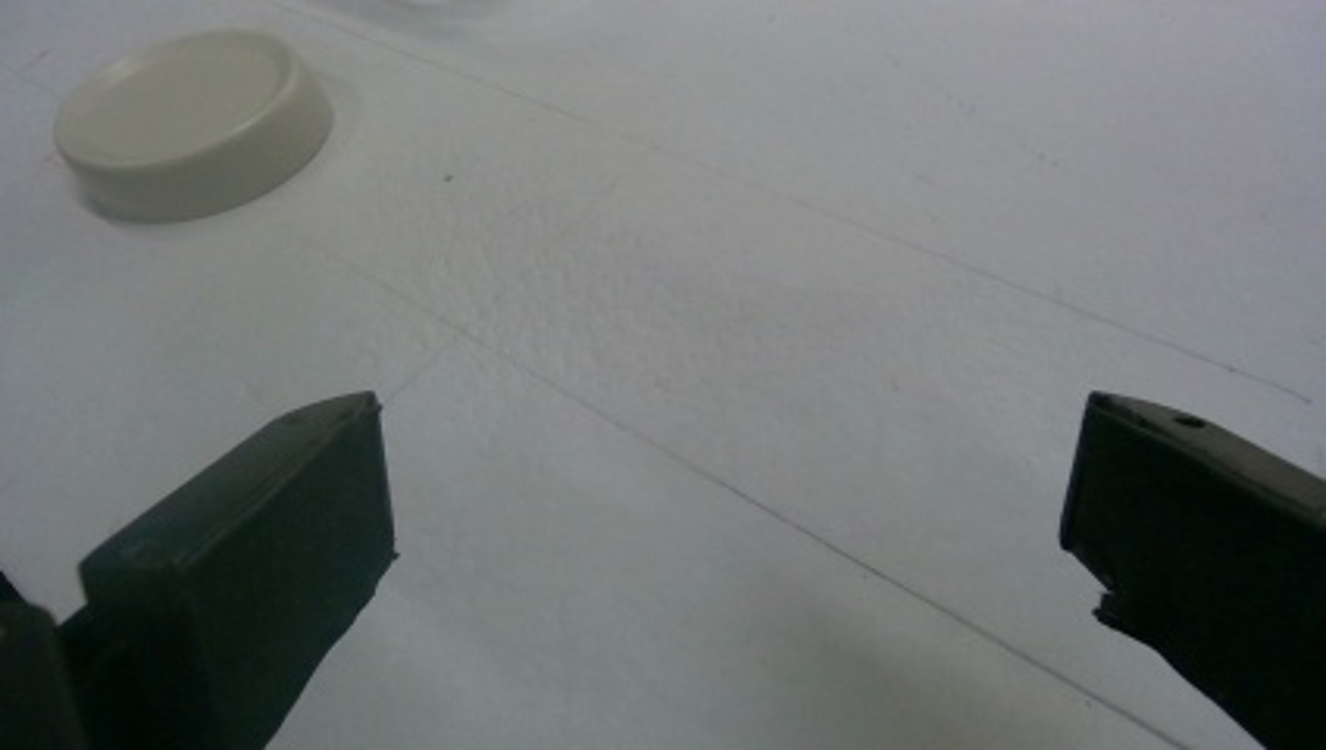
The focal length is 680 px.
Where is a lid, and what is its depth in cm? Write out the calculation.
Pixel: (195, 123)
Edge pixels: (83, 181), (307, 69)
Size in the image = √((307 - 83)² + (181 - 69)²) = 250 px
Real size ≈ 7.7 cm
Depth = focal length × real size / size in the image = 680 × 7.7 / 250 = 20.9 cm
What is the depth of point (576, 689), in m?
0.134
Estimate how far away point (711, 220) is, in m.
0.206
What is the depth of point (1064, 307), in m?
0.178
